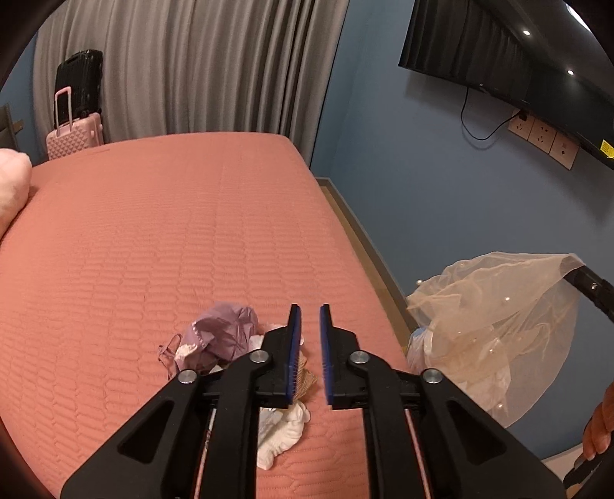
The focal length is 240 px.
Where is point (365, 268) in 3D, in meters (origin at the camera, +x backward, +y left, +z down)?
(-1.200, -0.285, 0.084)

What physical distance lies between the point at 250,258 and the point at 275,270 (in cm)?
5.5

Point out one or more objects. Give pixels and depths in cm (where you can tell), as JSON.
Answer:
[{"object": "pink quilted bed", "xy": [154, 238], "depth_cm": 42.0}, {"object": "crumpled purple plastic bag", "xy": [223, 334]}]

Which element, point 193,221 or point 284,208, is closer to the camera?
point 193,221

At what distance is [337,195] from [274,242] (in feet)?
4.058

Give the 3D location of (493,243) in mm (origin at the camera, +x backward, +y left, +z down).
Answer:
(-581, -576, -28)

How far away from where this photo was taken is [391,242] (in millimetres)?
1108

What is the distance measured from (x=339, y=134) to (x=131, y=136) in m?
1.458

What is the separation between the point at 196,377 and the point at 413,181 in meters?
1.046

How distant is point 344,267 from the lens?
471 mm

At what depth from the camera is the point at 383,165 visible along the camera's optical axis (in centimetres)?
111.7

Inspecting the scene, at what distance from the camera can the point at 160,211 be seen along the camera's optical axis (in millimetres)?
484

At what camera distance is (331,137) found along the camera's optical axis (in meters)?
1.552

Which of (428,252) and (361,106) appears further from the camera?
(361,106)

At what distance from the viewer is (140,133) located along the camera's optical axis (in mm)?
1094

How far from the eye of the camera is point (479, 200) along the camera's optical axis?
61.8cm

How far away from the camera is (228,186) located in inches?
24.03

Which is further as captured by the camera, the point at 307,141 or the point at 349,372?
the point at 307,141
